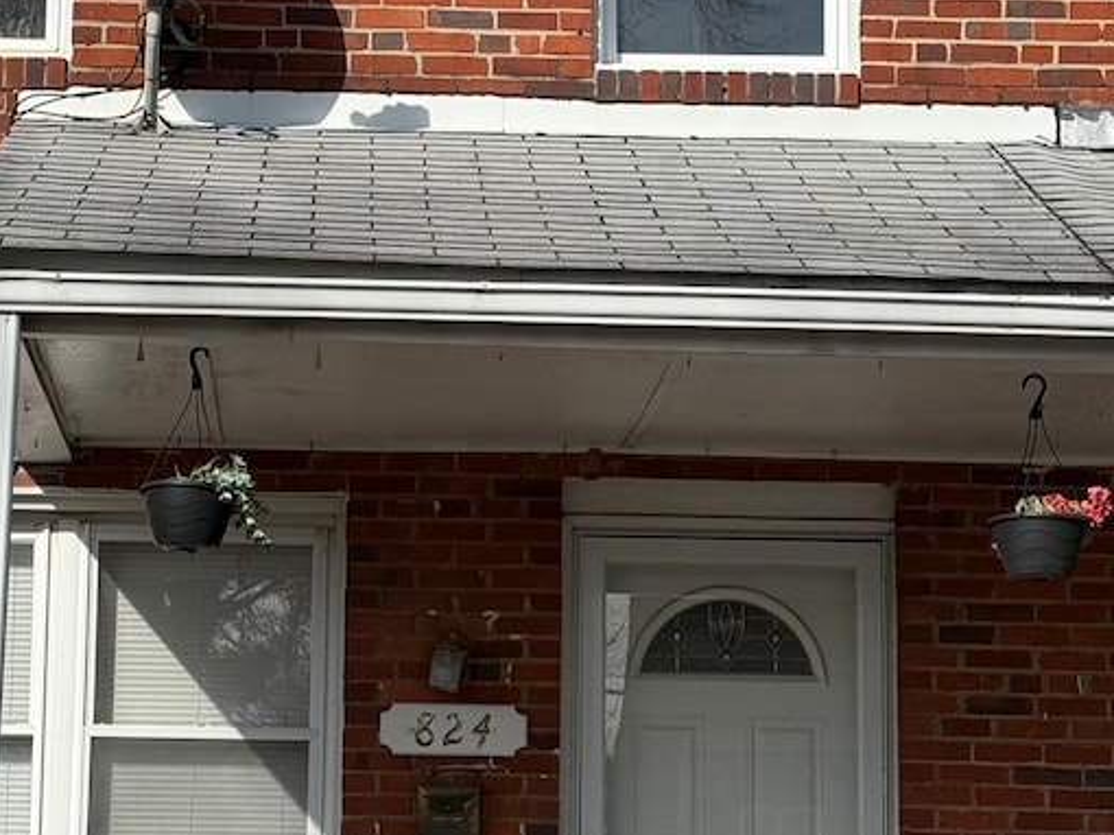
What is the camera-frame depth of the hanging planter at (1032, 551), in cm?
794.1
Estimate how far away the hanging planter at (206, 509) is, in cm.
777.3
